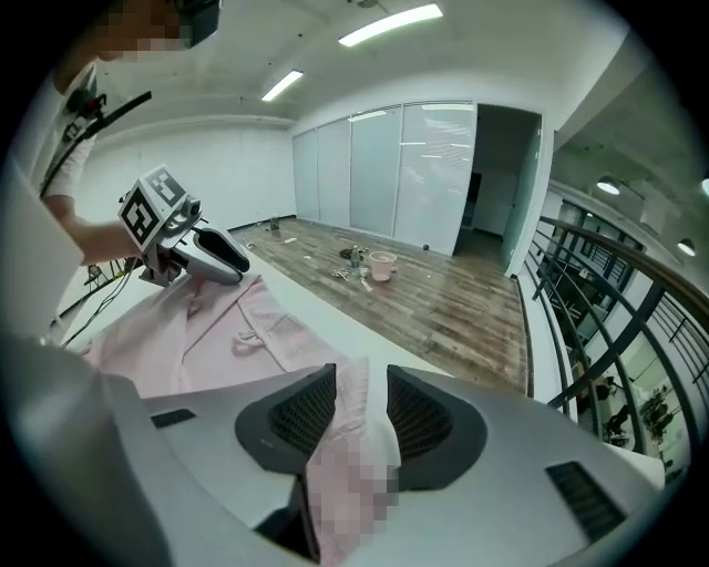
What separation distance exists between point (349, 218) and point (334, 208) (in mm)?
492

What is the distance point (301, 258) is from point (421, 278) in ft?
5.11

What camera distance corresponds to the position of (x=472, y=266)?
7.182ft

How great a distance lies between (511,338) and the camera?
3.596 ft

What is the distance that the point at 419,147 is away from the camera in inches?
82.21

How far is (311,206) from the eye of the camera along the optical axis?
3894 millimetres

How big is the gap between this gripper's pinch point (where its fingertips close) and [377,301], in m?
1.42

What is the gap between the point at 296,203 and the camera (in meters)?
4.08

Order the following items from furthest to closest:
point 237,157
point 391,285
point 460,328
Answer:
point 237,157, point 391,285, point 460,328

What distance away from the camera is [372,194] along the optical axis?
2.85 metres

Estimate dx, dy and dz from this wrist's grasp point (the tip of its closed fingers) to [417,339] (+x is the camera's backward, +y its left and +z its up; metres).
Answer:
(-1.053, -0.423, -0.357)

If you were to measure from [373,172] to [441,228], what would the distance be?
155.1 cm

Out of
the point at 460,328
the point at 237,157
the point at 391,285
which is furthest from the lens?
the point at 237,157

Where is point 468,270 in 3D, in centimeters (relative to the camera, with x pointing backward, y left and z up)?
(-206.1, -148.0, 18.2)

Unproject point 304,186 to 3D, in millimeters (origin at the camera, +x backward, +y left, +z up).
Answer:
(-3759, 1436, 2478)

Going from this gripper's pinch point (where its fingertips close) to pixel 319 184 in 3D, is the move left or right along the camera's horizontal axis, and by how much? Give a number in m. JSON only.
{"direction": "left", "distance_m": 0.950}

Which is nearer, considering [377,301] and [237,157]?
[377,301]

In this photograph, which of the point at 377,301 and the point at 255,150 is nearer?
the point at 377,301

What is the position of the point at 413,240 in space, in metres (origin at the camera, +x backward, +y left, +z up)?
(-2.797, -0.932, 0.757)

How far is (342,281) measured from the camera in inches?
68.49

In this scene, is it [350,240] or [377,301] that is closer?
[377,301]

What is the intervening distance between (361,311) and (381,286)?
43.8cm

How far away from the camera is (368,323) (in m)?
1.28

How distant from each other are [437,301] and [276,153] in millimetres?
4536

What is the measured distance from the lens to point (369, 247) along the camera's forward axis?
2.58 m

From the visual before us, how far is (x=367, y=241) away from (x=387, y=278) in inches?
46.76

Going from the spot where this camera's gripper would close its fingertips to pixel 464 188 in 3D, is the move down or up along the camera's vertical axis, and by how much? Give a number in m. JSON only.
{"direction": "up", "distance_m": 1.445}
